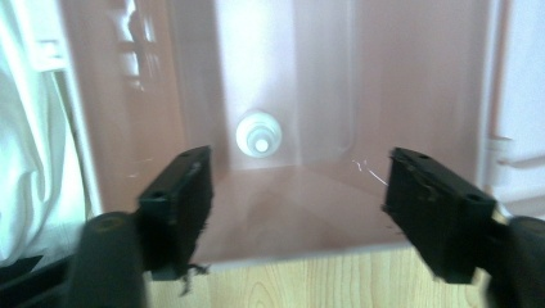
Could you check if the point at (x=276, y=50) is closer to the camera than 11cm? no
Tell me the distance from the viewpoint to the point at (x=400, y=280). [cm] about 27.8cm
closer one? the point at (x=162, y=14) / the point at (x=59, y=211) the point at (x=162, y=14)
